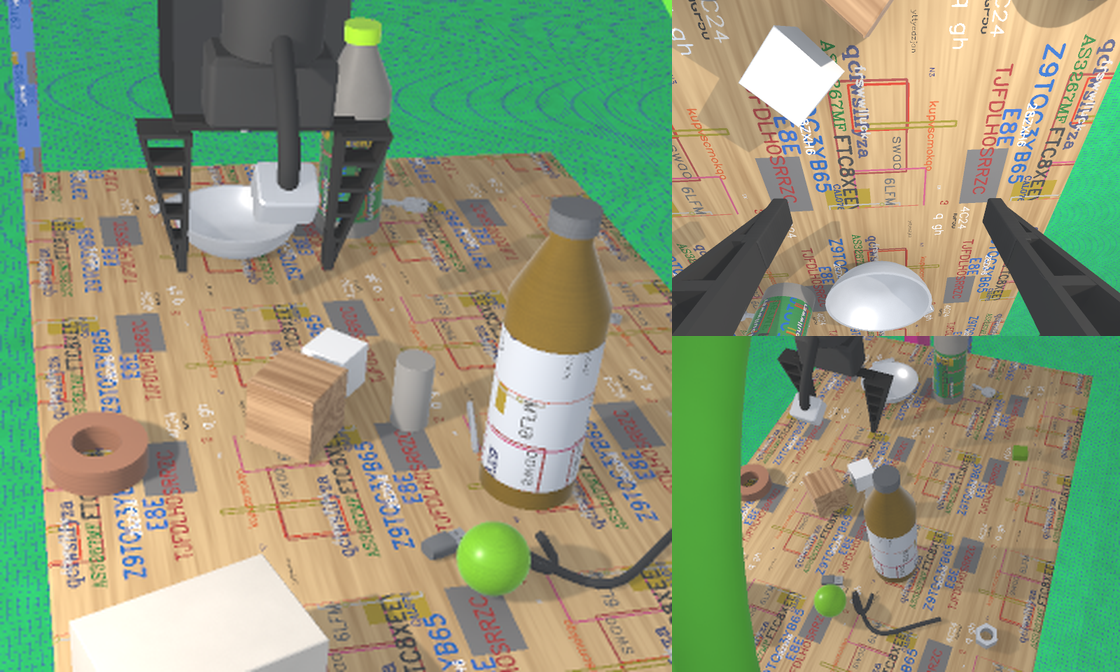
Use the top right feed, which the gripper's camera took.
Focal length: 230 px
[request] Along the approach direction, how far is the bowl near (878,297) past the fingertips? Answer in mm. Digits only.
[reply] 71
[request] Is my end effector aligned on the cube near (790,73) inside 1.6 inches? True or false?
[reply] False
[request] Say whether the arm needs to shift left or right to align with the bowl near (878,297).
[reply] left
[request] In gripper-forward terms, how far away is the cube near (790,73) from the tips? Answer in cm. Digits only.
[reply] 3
